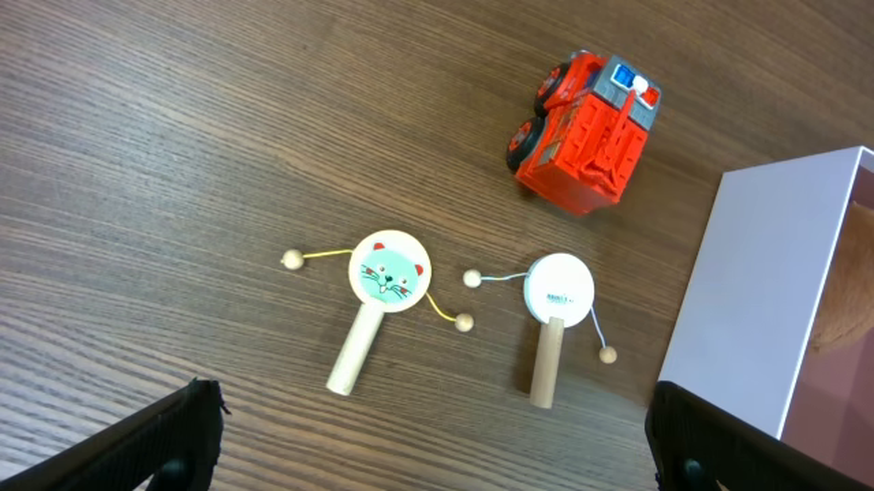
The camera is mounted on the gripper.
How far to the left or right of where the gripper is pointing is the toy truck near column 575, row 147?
right: 74 mm
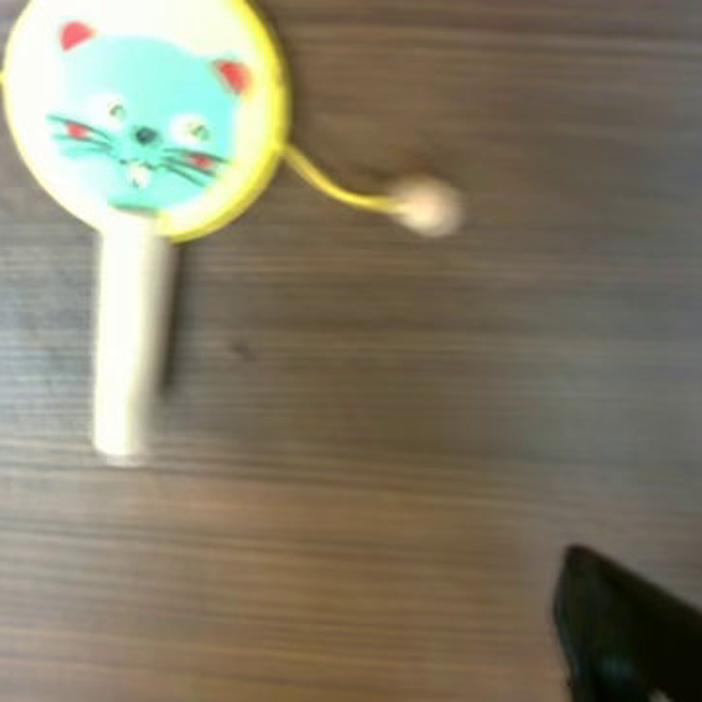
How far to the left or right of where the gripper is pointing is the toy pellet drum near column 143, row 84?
left: 21 mm
